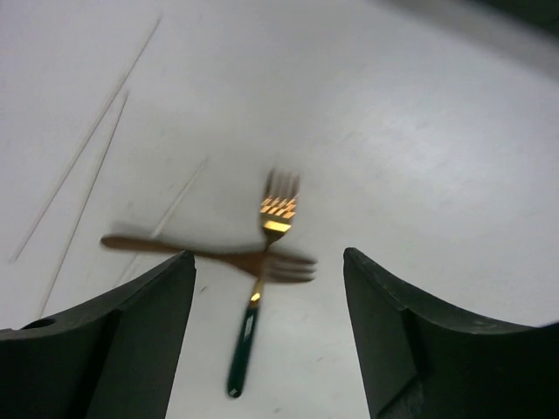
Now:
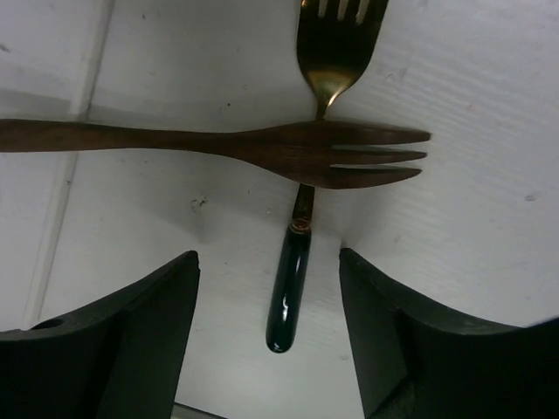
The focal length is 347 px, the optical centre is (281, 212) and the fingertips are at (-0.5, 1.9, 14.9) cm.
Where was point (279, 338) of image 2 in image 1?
[236, 384]
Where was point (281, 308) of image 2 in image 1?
[238, 358]
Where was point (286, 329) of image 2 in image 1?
[240, 377]
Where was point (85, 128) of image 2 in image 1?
[157, 244]
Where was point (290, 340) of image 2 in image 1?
[242, 387]
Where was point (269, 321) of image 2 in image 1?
[229, 371]
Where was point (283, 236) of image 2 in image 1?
[243, 313]
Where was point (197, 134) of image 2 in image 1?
[210, 252]
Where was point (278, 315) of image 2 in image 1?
[236, 364]
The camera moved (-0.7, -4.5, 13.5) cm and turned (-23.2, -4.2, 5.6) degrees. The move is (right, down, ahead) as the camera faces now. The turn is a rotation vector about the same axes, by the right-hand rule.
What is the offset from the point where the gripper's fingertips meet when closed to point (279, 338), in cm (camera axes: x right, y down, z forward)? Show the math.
Match in image 1: (236, 384)
Lens distortion: small
Without the rotation = (236, 384) rotated by (23.2, 4.2, -5.6) degrees = (274, 233)
Disparity in y = 233 - 338 = -105 px
Pixels from centre = 233 - 212 = 21 px
Depth = (focal length * move down - pixels from centre * move ahead) / disparity = (347 * (-4.5) - 21 * 13.5) / (-105) = (-1561.5 - 283.5) / (-105) = -1845 / (-105) = 17.6 cm
Right of the camera = (x - centre x) * depth / focal length = (279 - 281) * 17.6 / 347 = -0.1 cm
Down from the camera = (y - centre y) * depth / focal length = (338 - 212) * 17.6 / 347 = 6.4 cm
From the fingertips = (right, down, depth) - fingertips = (-0.1, 6.4, 17.6) - (-0.5, 1.9, 14.9) = (0.4, 4.5, 2.7) cm
Between the fingers? no
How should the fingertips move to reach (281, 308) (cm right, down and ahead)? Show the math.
Match in image 1: (238, 358)
Lens distortion: small
Without the rotation = (238, 358) rotated by (23.2, 4.2, -5.6) degrees = (273, 211)
Disparity in y = 211 - 308 = -97 px
Pixels from centre = 211 - 212 = -1 px
Depth = (focal length * move down - pixels from centre * move ahead) / disparity = (347 * (-4.5) - (-1) * 13.5) / (-97) = (-1561.5 - (-13.5)) / (-97) = -1548 / (-97) = 16.0 cm
Right of the camera = (x - centre x) * depth / focal length = (281 - 281) * 16.0 / 347 = 0.0 cm
Down from the camera = (y - centre y) * depth / focal length = (308 - 212) * 16.0 / 347 = 4.4 cm
From the fingertips = (right, down, depth) - fingertips = (0.0, 4.4, 16.0) - (-0.5, 1.9, 14.9) = (0.5, 2.5, 1.1) cm
Between the fingers? no
